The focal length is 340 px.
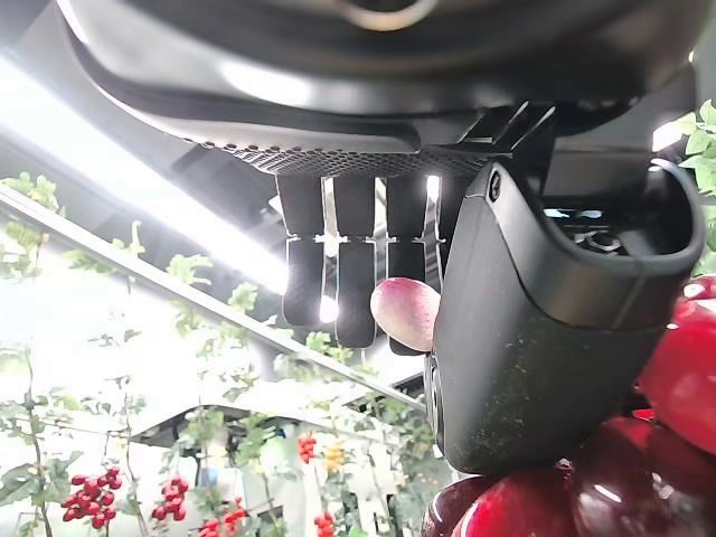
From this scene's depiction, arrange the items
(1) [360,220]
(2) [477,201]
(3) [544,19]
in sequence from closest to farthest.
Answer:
(3) [544,19] → (2) [477,201] → (1) [360,220]

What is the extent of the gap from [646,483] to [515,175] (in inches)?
2.51

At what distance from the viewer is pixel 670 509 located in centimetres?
6.1

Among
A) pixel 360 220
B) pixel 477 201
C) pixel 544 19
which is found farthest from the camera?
pixel 360 220

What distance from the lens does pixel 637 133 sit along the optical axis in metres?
0.061

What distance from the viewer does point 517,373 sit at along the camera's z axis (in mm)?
67

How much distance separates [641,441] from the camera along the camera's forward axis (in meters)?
0.068

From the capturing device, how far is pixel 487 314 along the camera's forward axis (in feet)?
0.213

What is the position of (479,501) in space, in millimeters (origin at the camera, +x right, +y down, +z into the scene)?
(25, 52, 80)

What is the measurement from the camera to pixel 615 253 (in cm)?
6.0

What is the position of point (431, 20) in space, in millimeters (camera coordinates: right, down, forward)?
(8, -37, 48)

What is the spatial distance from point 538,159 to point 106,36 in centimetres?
7.3

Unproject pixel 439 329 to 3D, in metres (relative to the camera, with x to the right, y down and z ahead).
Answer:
(0.018, 0.013, 0.092)

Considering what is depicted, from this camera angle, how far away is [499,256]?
6.0cm

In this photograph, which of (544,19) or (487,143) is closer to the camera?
(544,19)

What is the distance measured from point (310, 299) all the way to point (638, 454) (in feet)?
0.406

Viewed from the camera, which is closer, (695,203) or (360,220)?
(695,203)

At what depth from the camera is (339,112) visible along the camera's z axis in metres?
0.063

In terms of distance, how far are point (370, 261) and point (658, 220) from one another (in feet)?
0.348

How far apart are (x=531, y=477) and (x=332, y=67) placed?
9.1cm

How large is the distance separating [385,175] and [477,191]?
0.063 metres

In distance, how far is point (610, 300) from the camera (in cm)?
5.5
